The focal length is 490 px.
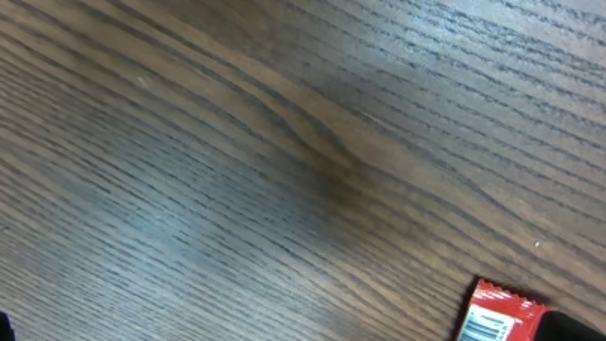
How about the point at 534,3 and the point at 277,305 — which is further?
the point at 277,305

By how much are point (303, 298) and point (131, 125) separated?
91 mm

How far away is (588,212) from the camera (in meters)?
0.176

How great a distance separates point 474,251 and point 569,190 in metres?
0.038

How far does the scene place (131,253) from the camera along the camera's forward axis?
183 mm

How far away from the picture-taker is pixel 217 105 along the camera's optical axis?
6.38 inches

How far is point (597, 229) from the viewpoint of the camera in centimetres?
17.8

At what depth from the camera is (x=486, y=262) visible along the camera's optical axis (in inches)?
7.20

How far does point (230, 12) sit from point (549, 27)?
0.098 m

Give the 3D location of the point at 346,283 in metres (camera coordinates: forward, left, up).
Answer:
(0.187, -0.016, -0.043)

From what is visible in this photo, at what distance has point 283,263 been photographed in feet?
0.603

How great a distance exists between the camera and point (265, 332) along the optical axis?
0.641 ft

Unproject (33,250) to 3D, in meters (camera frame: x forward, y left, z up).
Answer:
(0.183, 0.105, -0.031)

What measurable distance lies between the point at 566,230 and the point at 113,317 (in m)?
0.174

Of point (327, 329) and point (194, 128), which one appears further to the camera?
point (327, 329)

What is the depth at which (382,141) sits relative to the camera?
0.547ft

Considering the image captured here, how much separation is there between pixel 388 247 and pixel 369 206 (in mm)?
18

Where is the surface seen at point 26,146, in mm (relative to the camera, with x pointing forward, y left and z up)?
(167, 99, 9)

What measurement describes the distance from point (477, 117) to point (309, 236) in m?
0.070

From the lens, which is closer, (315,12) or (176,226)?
(315,12)

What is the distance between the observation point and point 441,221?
0.177m
